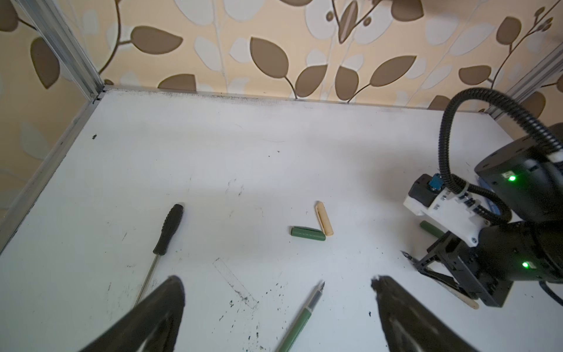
gap between jaw tips and the dark green pen?
1. 22 centimetres 2. 36 centimetres 3. 13 centimetres
Answer: 1. 22 centimetres
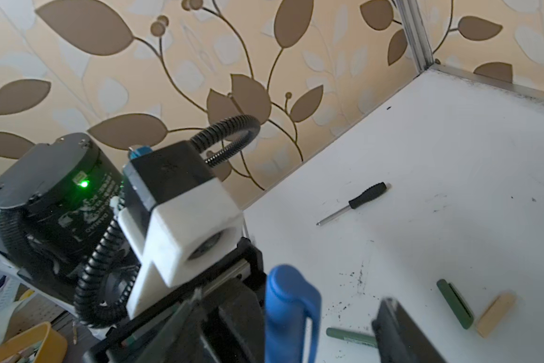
gap between jaw tips and the blue pen @ x=292, y=297? Round it.
Answer: 1 centimetre
